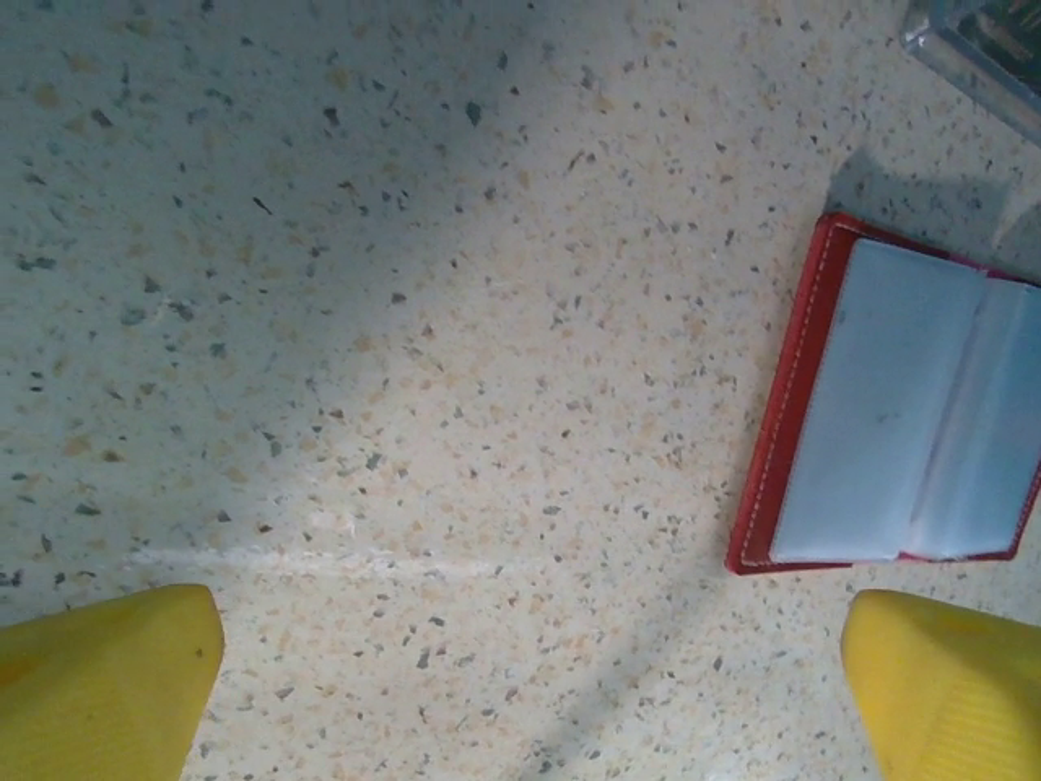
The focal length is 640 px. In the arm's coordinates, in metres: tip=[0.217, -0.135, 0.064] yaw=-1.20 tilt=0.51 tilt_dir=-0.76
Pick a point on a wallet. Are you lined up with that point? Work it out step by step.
Wallet: pixel (898, 446)
Going straight down, the gripper lands at: (417, 486)
Error right in the image ≈ 0.148 m
Error up in the image ≈ -0.011 m (measured in the arm's xy plane; from this camera angle, the point appears above the landing spot)
Image right, in the arm's axes = (cos(yaw), sin(yaw)) = (cos(-1.20), sin(-1.20)) = (0.362, -0.932)
Image up, in the arm's axes = (-sin(yaw), cos(yaw)) = (0.932, 0.362)
Move = error right × image right + error up × image up = 0.148 × (0.362, -0.932) + (-0.011) × (0.932, 0.362) = (0.043, -0.142) m
New position = tip + move = (0.217, -0.135) + (0.043, -0.142) = (0.260, -0.277) m
Length of the move = √(0.043² + (-0.142)²) = 0.148 m
Lined up (within 0.02 m)? 0.148 ≥ 0.02, so no
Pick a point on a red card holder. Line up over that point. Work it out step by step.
Red card holder: pixel (836, 231)
Going straight down, the gripper lands at: (417, 486)
Error right in the image ≈ 0.113 m
Error up in the image ≈ 0.054 m
Image right, in the arm's axes = (cos(yaw), sin(yaw)) = (cos(-1.20), sin(-1.20)) = (0.362, -0.932)
Image up, in the arm's axes = (-sin(yaw), cos(yaw)) = (0.932, 0.362)
Move = error right × image right + error up × image up = 0.113 × (0.362, -0.932) + 0.054 × (0.932, 0.362) = (0.091, -0.086) m
New position = tip + move = (0.217, -0.135) + (0.091, -0.086) = (0.308, -0.221) m
Length of the move = √(0.091² + (-0.086)²) = 0.125 m
Lined up before the move (within 0.02 m)? 0.125 ≥ 0.02, so no
